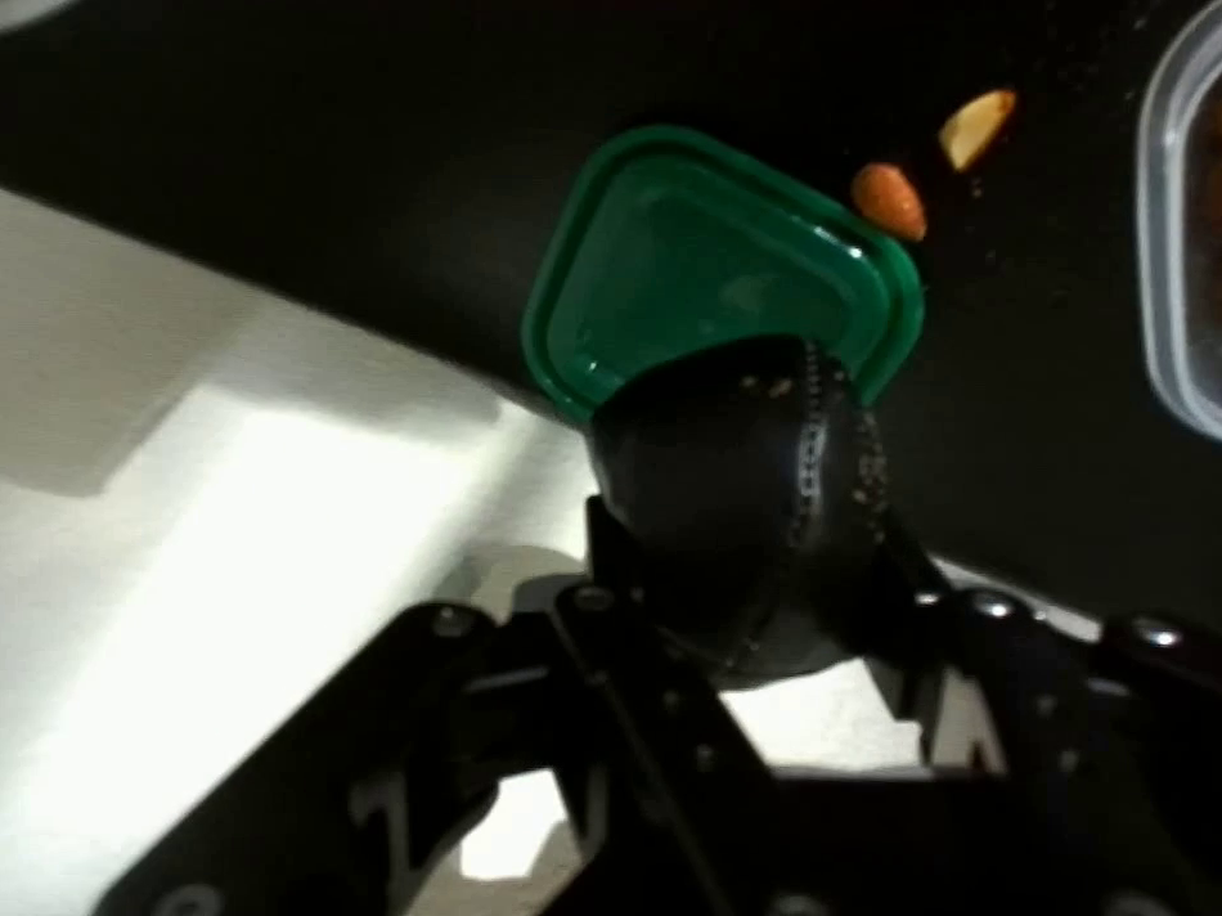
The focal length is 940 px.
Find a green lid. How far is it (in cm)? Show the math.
Location: (710, 255)
Edges: (538, 279), (908, 254)
Apparent size = √((908 − 538)² + (279 − 254)²) = 371 px
Real size ≈ 9.2 cm
Depth = focal length × real size / apparent size = 940 × 9.2 / 371 = 23.3 cm
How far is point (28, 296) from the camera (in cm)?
27.9
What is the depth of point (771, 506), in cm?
14.3
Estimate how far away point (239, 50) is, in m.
0.252
